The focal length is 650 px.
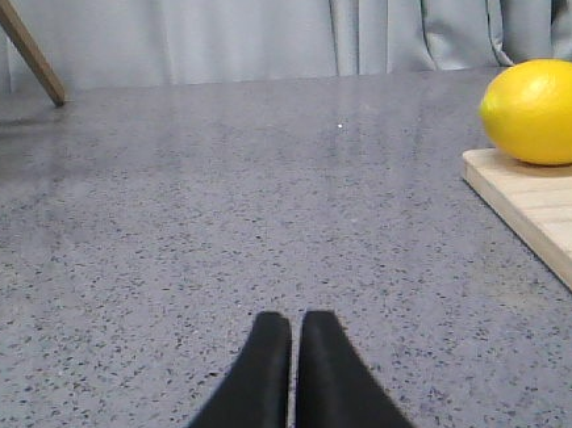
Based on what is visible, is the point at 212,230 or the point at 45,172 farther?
the point at 45,172

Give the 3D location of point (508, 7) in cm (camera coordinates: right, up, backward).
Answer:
(25.6, 23.8, -73.2)

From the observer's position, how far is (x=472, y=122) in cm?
56.0

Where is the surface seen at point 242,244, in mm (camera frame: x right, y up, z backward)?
(-25, -17, -371)

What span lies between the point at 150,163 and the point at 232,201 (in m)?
0.110

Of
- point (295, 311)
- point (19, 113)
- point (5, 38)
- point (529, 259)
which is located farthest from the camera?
point (5, 38)

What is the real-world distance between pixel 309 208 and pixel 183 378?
0.563 feet

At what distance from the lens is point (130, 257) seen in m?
0.364

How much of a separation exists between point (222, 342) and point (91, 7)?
54.7 cm

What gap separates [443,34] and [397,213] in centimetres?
42.6

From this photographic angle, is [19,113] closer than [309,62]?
Yes

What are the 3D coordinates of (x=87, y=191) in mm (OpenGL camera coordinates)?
(-140, 16, -460)

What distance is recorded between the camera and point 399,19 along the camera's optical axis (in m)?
0.724

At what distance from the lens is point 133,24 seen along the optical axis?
73.0cm

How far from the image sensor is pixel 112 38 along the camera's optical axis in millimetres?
733

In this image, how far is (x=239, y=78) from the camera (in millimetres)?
763

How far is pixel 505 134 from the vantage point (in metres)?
0.383

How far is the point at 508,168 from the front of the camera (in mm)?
403

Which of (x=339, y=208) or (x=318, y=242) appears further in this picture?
(x=339, y=208)

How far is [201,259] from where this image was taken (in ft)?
1.172

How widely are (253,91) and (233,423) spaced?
2.136 feet

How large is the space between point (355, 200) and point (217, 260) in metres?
0.110

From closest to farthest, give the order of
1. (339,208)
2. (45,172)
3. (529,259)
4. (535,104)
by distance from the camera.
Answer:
1. (529,259)
2. (535,104)
3. (339,208)
4. (45,172)
